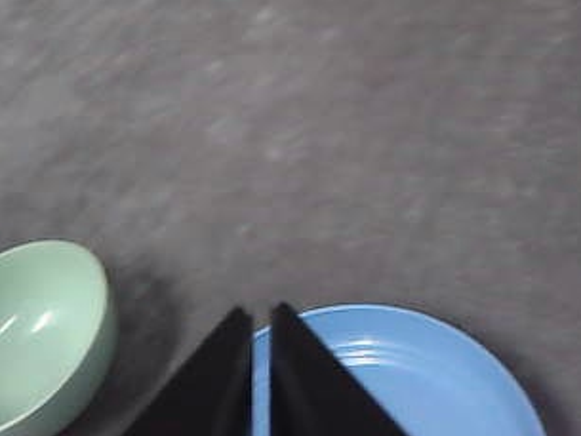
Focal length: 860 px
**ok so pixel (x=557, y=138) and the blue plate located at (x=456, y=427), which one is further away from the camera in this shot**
pixel (x=557, y=138)

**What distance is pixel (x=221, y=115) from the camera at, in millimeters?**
663 mm

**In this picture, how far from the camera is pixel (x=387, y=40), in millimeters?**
654 mm

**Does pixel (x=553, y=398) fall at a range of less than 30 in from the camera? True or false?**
true

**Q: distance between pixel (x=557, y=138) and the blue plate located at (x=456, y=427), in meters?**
0.198 m

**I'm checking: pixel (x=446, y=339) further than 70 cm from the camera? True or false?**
false

